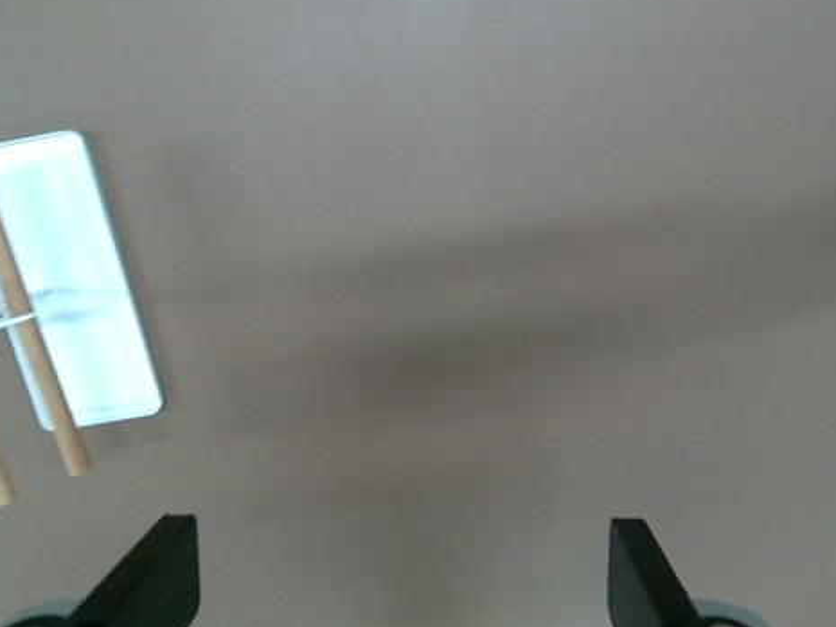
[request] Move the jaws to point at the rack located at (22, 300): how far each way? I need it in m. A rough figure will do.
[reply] left: 0.27 m, up: 0.01 m
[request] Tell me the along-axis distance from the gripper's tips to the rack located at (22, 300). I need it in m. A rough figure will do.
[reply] 0.29 m
